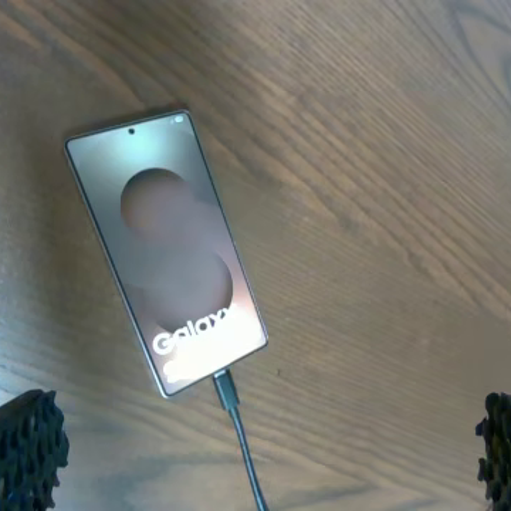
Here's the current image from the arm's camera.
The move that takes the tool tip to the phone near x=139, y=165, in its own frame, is 8.4 centimetres to the left, 0.1 centimetres up and 19.5 centimetres forward.
